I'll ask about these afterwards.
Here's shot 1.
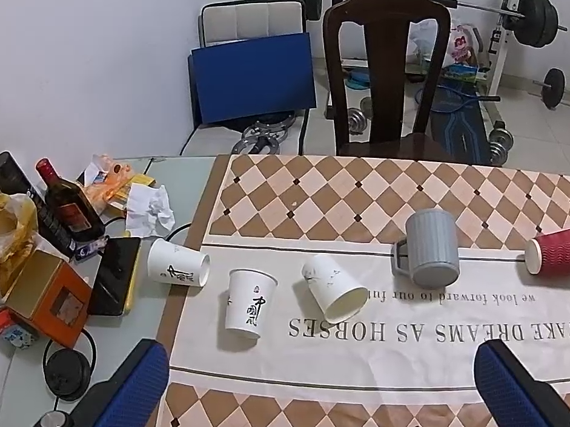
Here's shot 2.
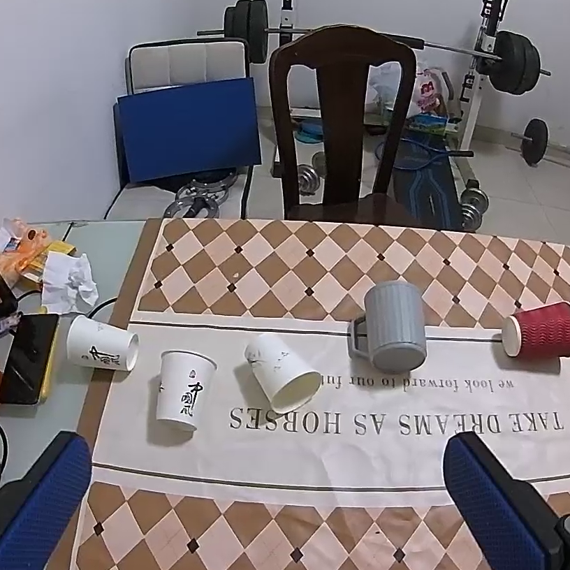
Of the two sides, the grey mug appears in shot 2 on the right.
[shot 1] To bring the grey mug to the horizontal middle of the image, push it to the left.
